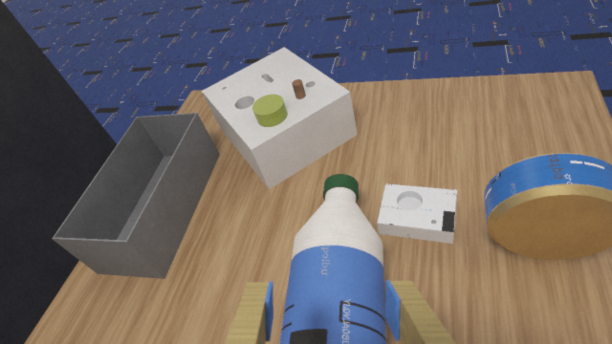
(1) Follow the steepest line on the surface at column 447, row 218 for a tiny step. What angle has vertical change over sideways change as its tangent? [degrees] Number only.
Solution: 0
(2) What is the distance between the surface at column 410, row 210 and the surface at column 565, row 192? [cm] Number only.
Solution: 12
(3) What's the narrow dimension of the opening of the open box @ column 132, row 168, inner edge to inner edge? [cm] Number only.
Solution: 7
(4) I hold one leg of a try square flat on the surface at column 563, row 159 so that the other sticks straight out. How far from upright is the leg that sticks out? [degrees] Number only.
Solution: 3
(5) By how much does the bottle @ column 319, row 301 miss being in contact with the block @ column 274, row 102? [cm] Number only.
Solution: 6
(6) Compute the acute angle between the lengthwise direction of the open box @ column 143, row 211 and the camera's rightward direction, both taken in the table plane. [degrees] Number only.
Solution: 80
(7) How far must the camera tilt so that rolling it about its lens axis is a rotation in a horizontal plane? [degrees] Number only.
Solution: 44
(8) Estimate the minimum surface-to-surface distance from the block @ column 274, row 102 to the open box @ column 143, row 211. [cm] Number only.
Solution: 2
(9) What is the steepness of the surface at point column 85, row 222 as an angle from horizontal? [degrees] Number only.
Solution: 90
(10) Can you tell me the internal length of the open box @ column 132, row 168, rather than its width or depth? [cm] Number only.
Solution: 16
